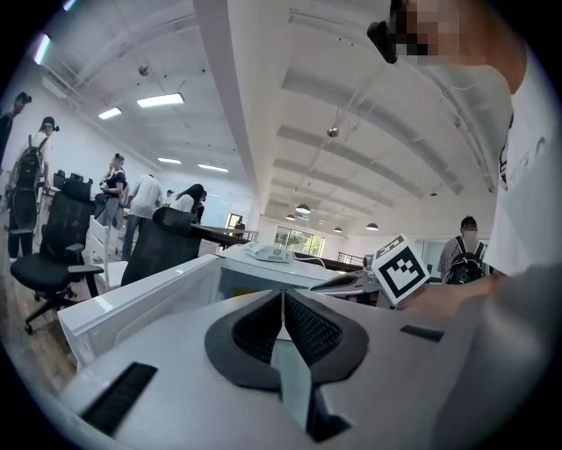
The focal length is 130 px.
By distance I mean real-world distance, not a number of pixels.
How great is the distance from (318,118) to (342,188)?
312.9 cm

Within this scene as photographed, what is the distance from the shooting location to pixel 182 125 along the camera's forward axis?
9.792 feet

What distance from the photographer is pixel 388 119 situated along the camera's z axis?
1.779 meters

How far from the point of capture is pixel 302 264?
0.555 m

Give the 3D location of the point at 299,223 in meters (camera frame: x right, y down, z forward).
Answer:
(0.850, -0.028, 6.329)

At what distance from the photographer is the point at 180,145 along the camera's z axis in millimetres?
4127

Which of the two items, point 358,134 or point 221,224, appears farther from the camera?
point 221,224

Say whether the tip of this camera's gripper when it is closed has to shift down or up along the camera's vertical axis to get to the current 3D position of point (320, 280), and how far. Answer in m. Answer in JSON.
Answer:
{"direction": "down", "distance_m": 0.123}

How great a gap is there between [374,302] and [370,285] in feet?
0.095

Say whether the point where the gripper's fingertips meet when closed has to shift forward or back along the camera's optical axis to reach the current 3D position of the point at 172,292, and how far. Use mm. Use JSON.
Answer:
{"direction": "forward", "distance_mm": 40}

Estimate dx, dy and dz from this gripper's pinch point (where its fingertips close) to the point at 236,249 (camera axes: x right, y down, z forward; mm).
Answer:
(-194, 48, 411)

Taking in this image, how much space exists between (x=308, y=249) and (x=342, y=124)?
510.7 centimetres

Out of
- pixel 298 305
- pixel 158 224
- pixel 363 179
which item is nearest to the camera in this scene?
pixel 298 305

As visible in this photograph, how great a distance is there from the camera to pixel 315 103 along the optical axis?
2057 millimetres

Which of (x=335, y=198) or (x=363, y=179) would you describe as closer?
(x=363, y=179)

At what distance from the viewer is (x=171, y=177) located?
16.252ft

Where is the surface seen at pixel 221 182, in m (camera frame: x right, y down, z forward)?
(-2.526, -1.754, 5.136)

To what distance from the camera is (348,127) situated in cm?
239.4

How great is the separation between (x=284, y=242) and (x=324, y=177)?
3.329 m

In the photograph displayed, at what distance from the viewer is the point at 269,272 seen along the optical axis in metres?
0.376

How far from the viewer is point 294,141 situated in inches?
132.62

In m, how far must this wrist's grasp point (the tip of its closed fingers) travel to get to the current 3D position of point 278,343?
0.430

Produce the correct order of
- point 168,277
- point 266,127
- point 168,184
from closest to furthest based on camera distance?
point 168,277, point 266,127, point 168,184

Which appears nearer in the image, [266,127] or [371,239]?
[266,127]

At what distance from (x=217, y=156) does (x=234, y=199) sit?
6.134ft

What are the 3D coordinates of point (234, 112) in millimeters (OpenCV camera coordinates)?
(-475, -1108, 1037)

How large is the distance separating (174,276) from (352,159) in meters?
4.263
